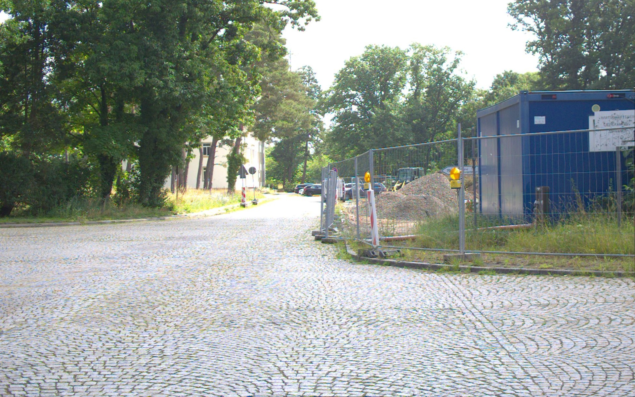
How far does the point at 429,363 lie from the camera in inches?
374

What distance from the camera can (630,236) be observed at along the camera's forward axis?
1806 cm

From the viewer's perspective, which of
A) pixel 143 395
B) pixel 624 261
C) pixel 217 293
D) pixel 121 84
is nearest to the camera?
pixel 143 395

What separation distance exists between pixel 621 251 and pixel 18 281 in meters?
9.43

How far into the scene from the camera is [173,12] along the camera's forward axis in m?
52.7

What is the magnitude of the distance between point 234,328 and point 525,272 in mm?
6342

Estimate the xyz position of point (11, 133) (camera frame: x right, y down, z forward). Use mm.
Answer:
(-14533, -2895, 54107)

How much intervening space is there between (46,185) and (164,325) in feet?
136

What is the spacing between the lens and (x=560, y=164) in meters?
22.0

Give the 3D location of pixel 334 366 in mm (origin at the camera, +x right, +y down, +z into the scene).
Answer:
(155, 1383, 9205)

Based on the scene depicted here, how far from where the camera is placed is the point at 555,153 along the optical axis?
21928 millimetres

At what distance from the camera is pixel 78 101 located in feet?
176

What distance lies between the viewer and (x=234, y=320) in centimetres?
1215

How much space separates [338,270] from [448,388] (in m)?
10.7

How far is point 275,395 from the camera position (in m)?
8.03

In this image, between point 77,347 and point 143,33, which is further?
point 143,33

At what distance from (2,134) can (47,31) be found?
5277 mm

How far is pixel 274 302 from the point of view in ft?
45.0

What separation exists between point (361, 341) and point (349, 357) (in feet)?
2.80

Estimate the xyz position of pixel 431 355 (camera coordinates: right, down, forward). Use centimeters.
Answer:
(100, 137, 975)

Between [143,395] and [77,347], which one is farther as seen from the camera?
[77,347]

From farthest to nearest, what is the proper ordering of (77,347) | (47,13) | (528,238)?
(47,13)
(528,238)
(77,347)
